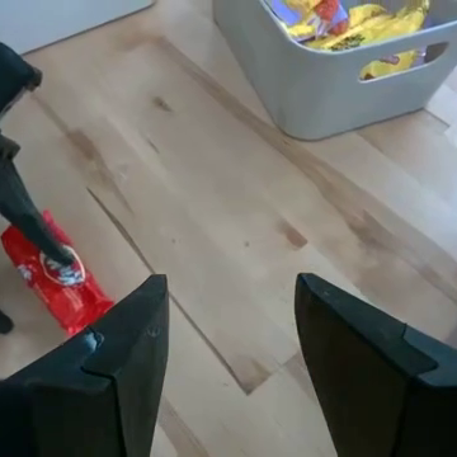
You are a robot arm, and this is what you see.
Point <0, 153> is 0.068 metres above the table.
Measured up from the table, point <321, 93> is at 0.049 metres.
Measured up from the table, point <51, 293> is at 0.017 metres.
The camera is 0.230 metres above the table.
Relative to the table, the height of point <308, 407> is 0.000 metres.
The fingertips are 0.125 metres off the table.
